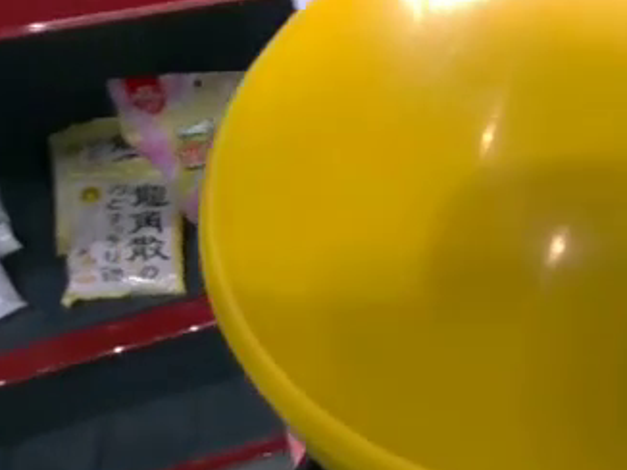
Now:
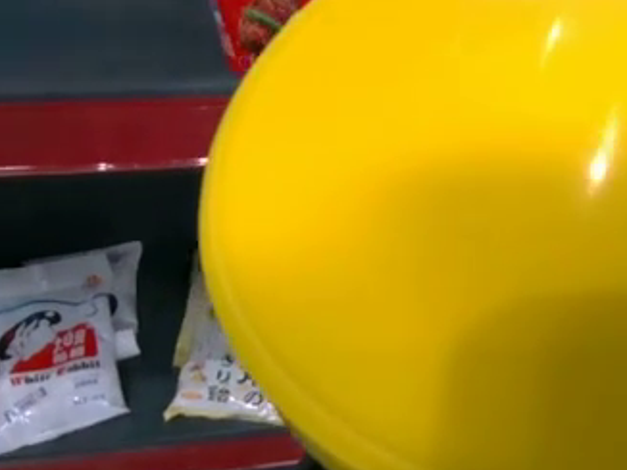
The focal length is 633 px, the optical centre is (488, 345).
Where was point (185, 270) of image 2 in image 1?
[43, 156]
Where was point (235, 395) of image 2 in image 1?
[129, 273]
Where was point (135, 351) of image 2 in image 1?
[16, 246]
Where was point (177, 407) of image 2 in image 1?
[74, 293]
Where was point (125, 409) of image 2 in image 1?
[22, 302]
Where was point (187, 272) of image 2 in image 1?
[46, 158]
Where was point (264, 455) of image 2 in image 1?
[172, 323]
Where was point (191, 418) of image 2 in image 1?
[91, 301]
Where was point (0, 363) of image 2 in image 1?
out of view
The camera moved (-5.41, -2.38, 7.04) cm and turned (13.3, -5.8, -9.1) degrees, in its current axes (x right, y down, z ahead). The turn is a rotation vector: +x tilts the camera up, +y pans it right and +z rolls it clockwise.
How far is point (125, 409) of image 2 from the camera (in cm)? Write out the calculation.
Same point in image 1: (22, 302)
Lens distortion: small
With the camera's turn undone = (22, 302) rotated by (-13.3, 5.8, 9.1) degrees = (115, 383)
Parallax in y = 383 − 409 = -26 px
Pixels from centre = 383 − 345 = 38 px
Depth = (focal length × move down − pixels from centre × move ahead) ÷ parallax = (633 × (-2.38) − 38 × 7.04) ÷ (-26) = (-1506.54 − 267.52) ÷ (-26) = -1774.06 ÷ (-26) = 68.2 cm
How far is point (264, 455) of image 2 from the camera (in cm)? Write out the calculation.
Same point in image 1: (172, 323)
Lens distortion: small
With the camera's turn undone = (172, 323) rotated by (-13.3, 5.8, 9.1) degrees = (241, 425)
Parallax in y = 425 − 455 = -30 px
Pixels from centre = 425 − 345 = 80 px
Depth = (focal length × move down − pixels from centre × move ahead) ÷ parallax = (633 × (-2.38) − 80 × 7.04) ÷ (-30) = (-1506.54 − 563.2) ÷ (-30) = -2069.74 ÷ (-30) = 69.0 cm
